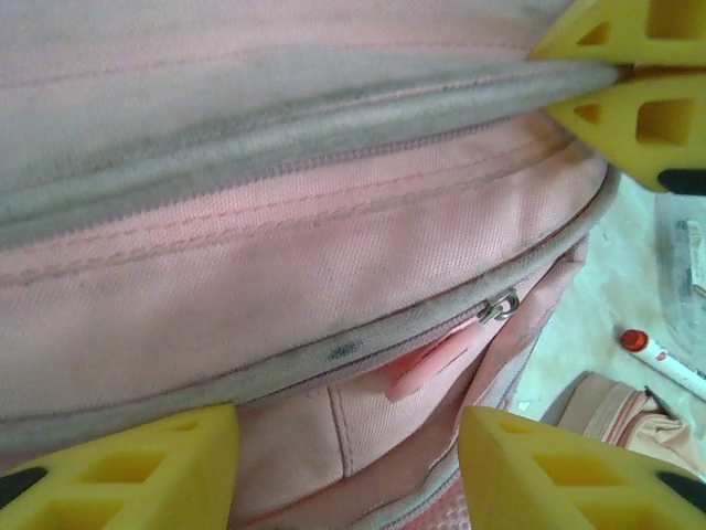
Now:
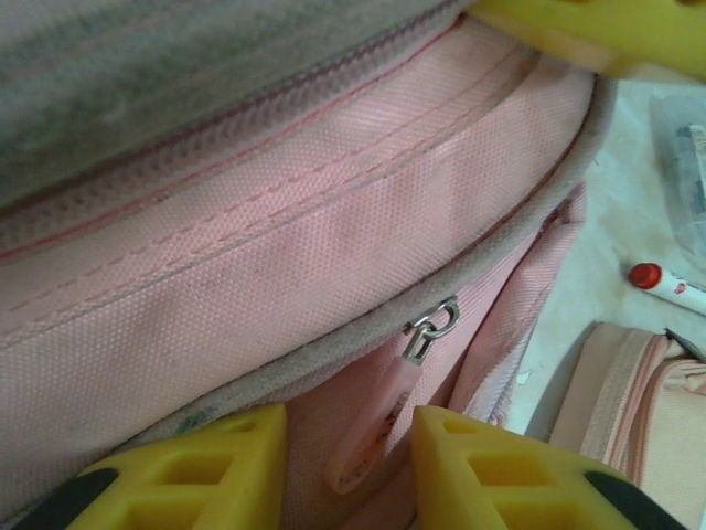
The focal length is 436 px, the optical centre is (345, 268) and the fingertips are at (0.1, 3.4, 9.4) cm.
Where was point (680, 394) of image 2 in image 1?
[649, 444]
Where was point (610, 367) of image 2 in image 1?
[596, 409]
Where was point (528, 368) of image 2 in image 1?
[529, 398]
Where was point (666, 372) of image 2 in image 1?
[642, 422]
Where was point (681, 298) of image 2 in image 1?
[661, 365]
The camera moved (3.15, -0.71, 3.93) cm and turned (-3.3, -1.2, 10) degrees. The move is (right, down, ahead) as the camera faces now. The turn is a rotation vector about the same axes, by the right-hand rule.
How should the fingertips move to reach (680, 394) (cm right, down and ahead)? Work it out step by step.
Same point in image 1: (649, 444)
Lens distortion: small
Without the rotation = (649, 444) rotated by (3.3, 1.2, -10) degrees = (681, 362)
Parallax in y = 362 - 394 = -32 px
Pixels from centre = 362 - 268 = 94 px
Depth = (focal length * move down - pixels from centre * move ahead) / parallax = (436 * (-0.71) - 94 * 3.93) / (-32) = (-309.56 - 369.42) / (-32) = -678.98 / (-32) = 21.2 cm
Right of the camera ~ 16.5 cm
Down from the camera ~ 6.2 cm
From the fingertips = (right, down, depth) - fingertips = (16.5, 6.2, 21.2) - (0.1, 3.4, 9.4) = (16.4, 2.8, 11.8) cm
Between the fingers? no
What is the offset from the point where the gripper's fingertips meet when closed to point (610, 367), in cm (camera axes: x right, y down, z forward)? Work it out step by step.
Same point in image 1: (596, 409)
Lens distortion: small
Without the rotation = (596, 409) rotated by (3.3, 1.2, -10) degrees = (623, 337)
Parallax in y = 337 - 367 = -30 px
Pixels from centre = 337 - 268 = 69 px
Depth = (focal length * move down - pixels from centre * move ahead) / parallax = (436 * (-0.71) - 69 * 3.93) / (-30) = (-309.56 - 271.17) / (-30) = -580.73 / (-30) = 19.4 cm
Right of the camera ~ 12.0 cm
Down from the camera ~ 4.4 cm
From the fingertips = (right, down, depth) - fingertips = (12.0, 4.4, 19.4) - (0.1, 3.4, 9.4) = (11.9, 1.0, 10.0) cm
Between the fingers? no
